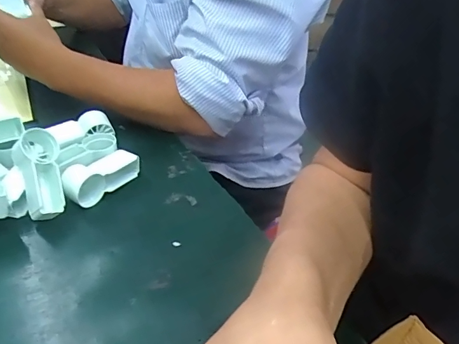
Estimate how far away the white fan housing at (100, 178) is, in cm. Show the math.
Opposite edges: (64, 192), (139, 166)
Real size: about 9.0 cm
Size in pixels = sqrt((139 - 64)^2 + (192 - 166)^2) = 79 px
Focal length: about 430 px
Depth = focal length * real size / size in pixels = 430 * 9.0 / 79 = 49.0 cm
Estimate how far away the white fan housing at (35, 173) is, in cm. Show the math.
Opposite edges: (28, 129), (55, 217)
Real size: about 9.7 cm
Size in pixels = sqrt((55 - 28)^2 + (217 - 129)^2) = 92 px
Depth = focal length * real size / size in pixels = 430 * 9.7 / 92 = 45.3 cm
